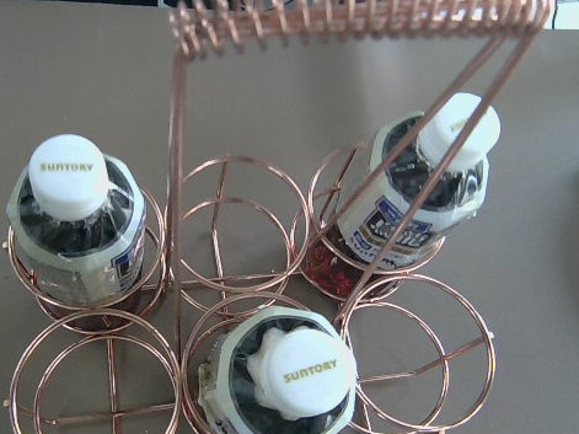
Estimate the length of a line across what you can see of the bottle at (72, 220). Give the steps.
Physical size ≈ 6.0 cm
Edges: (9, 220), (144, 220)
Size in pixels = 144 - 9 = 135 px
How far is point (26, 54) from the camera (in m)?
0.504
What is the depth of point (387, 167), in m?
0.278
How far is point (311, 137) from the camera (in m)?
0.498
